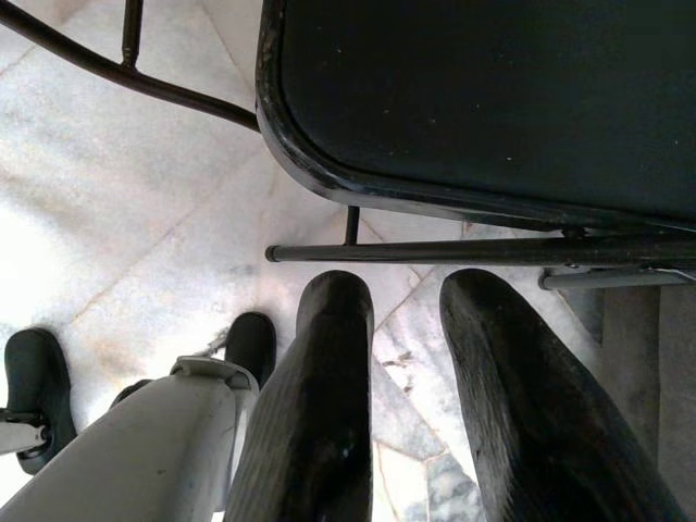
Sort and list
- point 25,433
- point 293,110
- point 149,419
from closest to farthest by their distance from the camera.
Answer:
1. point 149,419
2. point 293,110
3. point 25,433

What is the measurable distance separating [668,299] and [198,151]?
632 mm

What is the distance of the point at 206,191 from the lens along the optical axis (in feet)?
2.094

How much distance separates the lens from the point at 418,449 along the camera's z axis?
67.2 centimetres

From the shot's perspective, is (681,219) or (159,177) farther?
(159,177)

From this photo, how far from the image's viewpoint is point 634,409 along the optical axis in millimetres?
552

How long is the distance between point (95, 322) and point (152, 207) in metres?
0.183

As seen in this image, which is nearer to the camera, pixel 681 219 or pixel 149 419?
pixel 149 419

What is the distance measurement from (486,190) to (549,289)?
488mm

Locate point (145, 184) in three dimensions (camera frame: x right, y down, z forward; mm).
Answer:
(-293, -107, 630)

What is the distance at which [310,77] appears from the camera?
11.08 inches

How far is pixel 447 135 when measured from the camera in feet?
0.938

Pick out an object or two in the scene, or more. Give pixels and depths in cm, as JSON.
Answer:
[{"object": "black chair", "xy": [477, 99], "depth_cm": 28.8}]

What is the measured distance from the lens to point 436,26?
0.287 meters

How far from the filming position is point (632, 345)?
0.568 metres

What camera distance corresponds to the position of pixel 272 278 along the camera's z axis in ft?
2.127

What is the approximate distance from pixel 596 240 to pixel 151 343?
57.7cm

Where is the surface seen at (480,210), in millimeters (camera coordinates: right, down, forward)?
(88, -32, 292)
